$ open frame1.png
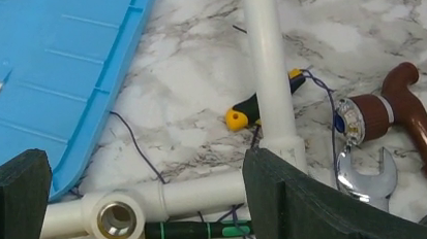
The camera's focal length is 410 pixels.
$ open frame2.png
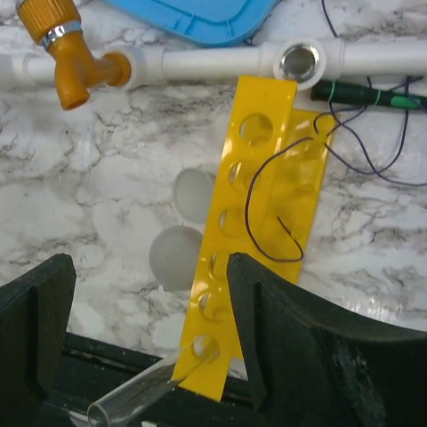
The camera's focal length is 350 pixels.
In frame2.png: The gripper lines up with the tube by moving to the left.
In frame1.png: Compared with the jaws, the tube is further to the right in the image.
